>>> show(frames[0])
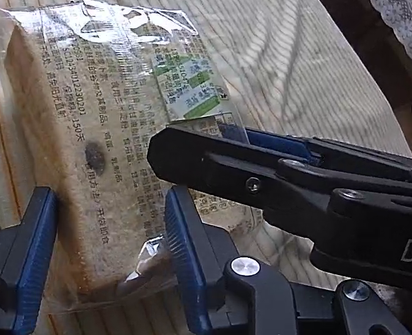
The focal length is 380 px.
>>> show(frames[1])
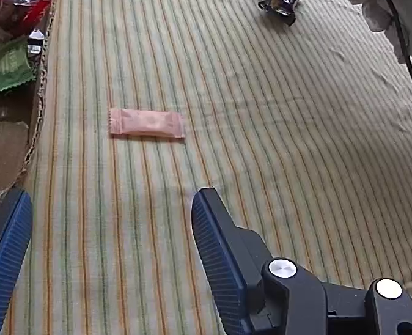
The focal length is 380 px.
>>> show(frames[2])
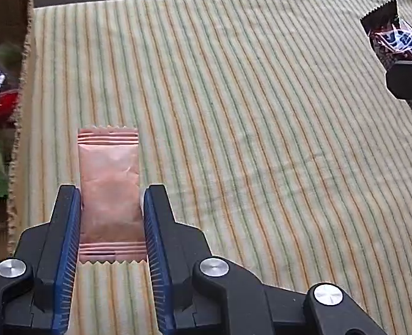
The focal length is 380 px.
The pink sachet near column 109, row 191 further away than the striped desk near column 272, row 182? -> No
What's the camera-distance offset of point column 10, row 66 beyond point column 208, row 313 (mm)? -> Approx. 173 millimetres
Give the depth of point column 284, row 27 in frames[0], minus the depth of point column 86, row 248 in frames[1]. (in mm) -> 151 millimetres
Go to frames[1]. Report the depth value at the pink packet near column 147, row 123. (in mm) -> Approx. 243 millimetres
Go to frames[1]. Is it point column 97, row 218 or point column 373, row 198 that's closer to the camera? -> Point column 97, row 218
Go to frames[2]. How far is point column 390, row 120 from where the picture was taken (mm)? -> Approx. 304 millimetres
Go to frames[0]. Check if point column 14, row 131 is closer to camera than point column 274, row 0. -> Yes
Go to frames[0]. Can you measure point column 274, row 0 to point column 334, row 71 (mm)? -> Approx. 95 millimetres
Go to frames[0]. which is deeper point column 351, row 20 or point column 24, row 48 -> Point column 351, row 20
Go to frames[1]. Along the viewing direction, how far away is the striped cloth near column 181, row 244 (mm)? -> Approx. 205 millimetres
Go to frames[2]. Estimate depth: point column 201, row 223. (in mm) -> Approx. 228 millimetres
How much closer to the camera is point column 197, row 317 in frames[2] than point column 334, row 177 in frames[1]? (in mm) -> 188 millimetres
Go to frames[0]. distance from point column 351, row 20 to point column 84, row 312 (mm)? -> Approx. 1515 millimetres
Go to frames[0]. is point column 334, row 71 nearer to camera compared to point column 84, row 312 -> No
